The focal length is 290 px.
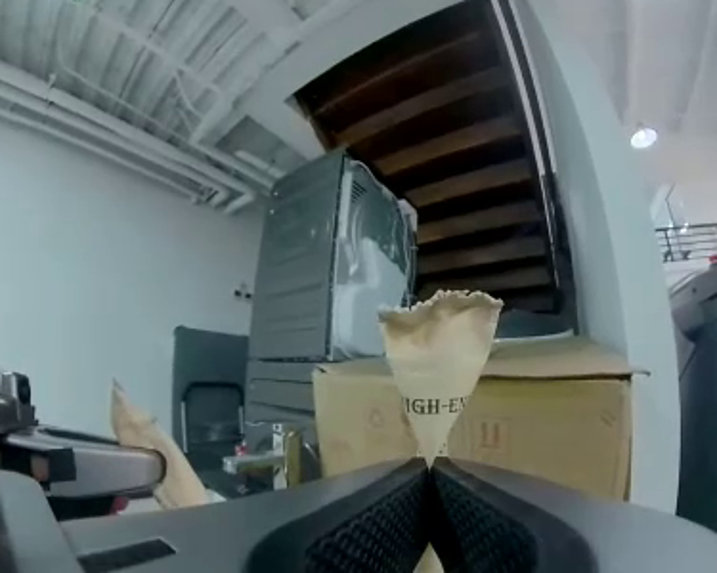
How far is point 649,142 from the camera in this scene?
2316 mm

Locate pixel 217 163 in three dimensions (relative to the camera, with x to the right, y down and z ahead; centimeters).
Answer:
(-113.2, -95.3, 221.4)

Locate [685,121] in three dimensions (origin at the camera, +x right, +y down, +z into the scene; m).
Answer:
(3.785, -2.265, 1.868)

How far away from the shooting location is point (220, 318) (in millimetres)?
2533

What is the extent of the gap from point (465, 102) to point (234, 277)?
230.5cm

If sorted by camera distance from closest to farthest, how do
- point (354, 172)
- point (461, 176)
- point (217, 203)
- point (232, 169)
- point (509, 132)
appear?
point (354, 172), point (509, 132), point (461, 176), point (232, 169), point (217, 203)

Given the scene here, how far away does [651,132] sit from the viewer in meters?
2.249

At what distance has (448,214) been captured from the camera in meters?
1.949

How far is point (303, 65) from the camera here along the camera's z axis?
141.1 centimetres

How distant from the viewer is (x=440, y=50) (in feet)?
4.061

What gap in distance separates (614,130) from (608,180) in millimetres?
149

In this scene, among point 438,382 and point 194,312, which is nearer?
point 438,382

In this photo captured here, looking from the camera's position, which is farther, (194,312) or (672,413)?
(194,312)

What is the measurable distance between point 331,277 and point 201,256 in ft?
6.516

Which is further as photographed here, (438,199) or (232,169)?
(232,169)

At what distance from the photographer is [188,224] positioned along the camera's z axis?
2.445 m

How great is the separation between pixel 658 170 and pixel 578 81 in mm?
4035

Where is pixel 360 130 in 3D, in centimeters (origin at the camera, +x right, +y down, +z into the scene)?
(-2.4, -98.2, 176.3)

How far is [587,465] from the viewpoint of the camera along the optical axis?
21.8 centimetres

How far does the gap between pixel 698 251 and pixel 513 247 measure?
3655 millimetres

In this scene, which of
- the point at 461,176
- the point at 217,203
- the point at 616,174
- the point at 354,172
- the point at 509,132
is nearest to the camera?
the point at 616,174

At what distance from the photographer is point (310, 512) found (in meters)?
0.070

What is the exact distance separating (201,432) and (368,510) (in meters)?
2.490
